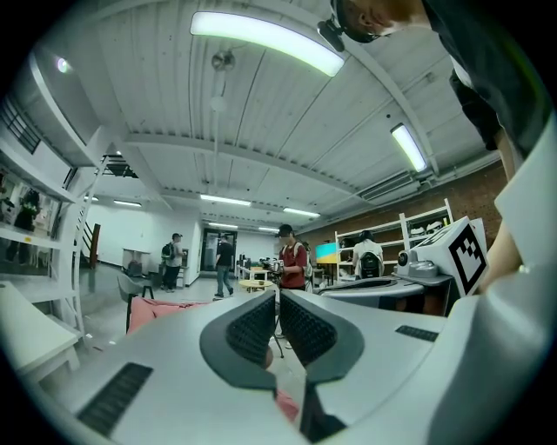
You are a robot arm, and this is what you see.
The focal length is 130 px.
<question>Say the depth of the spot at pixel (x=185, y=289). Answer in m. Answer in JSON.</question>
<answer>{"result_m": 3.489}</answer>
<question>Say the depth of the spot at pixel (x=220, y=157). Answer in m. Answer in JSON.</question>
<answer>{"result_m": 2.295}</answer>
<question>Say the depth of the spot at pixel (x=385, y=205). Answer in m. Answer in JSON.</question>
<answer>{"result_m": 3.291}</answer>
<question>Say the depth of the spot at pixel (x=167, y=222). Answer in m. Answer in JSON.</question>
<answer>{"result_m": 4.002}</answer>
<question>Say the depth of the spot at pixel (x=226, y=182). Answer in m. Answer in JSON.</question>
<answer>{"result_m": 3.161}</answer>
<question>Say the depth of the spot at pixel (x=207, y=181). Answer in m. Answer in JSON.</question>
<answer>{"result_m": 3.032}</answer>
